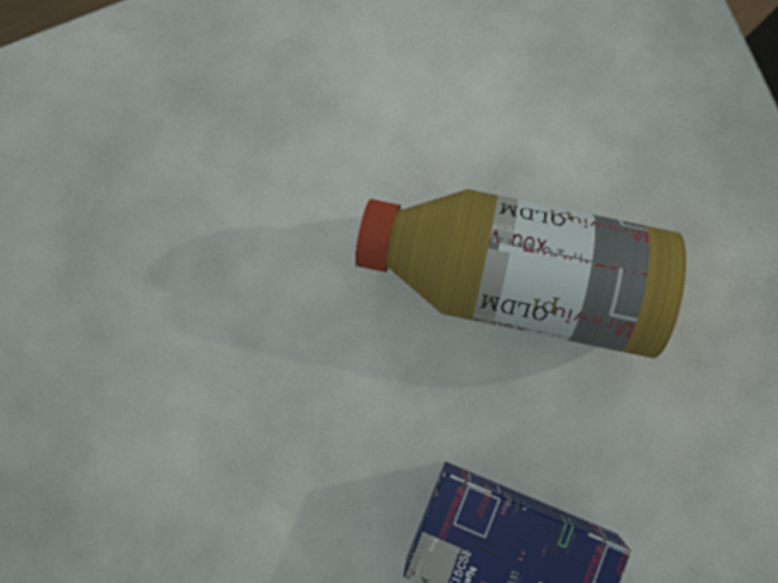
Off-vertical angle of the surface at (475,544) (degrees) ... 90 deg
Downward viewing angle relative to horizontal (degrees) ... 84 deg
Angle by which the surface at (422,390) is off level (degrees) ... 0 deg
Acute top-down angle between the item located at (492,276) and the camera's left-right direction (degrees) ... 12 deg
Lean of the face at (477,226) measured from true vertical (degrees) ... 70 deg
